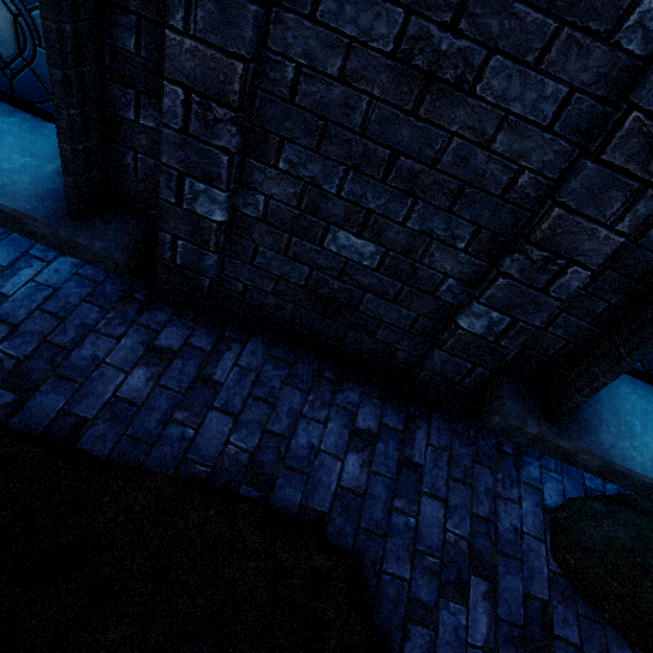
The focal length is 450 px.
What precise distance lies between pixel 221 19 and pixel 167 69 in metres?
0.40

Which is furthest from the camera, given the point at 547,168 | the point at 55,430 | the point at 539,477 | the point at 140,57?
the point at 539,477

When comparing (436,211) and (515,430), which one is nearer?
(436,211)

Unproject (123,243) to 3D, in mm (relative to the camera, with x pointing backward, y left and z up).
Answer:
(-2806, 1234, 511)

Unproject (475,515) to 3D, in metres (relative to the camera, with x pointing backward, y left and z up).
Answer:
(-3.04, -1.01, -1.27)

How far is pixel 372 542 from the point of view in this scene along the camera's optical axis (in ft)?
8.98

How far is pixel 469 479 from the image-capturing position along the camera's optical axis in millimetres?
3199

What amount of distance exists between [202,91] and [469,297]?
1.86 meters

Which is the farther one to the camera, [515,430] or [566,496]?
[566,496]

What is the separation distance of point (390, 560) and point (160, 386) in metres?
1.78

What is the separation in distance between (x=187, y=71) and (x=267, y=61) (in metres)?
0.40

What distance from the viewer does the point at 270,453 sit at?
2.90 meters

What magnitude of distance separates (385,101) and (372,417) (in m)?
2.10

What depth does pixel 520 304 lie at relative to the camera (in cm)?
259

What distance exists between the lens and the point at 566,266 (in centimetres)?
235

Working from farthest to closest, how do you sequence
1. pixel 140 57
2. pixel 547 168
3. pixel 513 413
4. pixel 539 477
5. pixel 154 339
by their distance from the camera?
pixel 539 477
pixel 154 339
pixel 513 413
pixel 140 57
pixel 547 168

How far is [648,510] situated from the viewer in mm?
3352

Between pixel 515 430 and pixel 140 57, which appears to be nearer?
pixel 140 57

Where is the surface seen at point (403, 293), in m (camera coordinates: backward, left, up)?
(-2.86, -0.50, 0.22)

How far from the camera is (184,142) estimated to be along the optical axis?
2.46 m

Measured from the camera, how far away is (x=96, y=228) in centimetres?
282

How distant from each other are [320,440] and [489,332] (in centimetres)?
131

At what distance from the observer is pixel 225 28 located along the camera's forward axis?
78.8 inches
